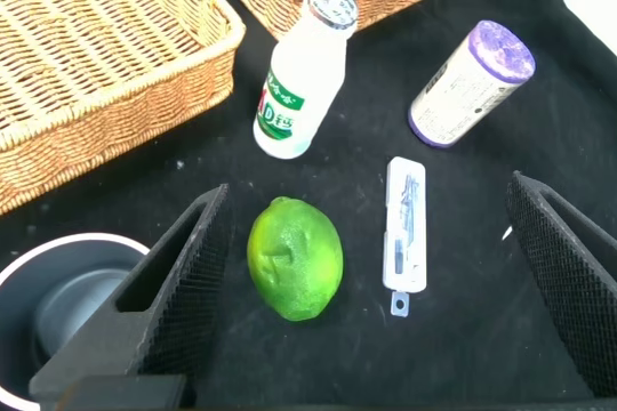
Query: Check this for me: is the green fruit at (x=295, y=247) narrower than 0.04 meters?
A) Yes
B) No
Result: B)
Query: Which direction, right or left, would a robot push the purple-topped roll to get it to the white bottle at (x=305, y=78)?
A) left
B) right
Result: A)
Query: For grasp planning: is the width of the purple-topped roll less than 0.1 meters?
A) No
B) Yes
Result: B)
Query: Is the green fruit at (x=295, y=247) to the right of the purple-topped roll or to the left of it, in the image?
A) left
B) right
Result: A)
Query: relative to the white bottle, is the green fruit at (x=295, y=247) down or up in the photo
A) down
B) up
Result: A)
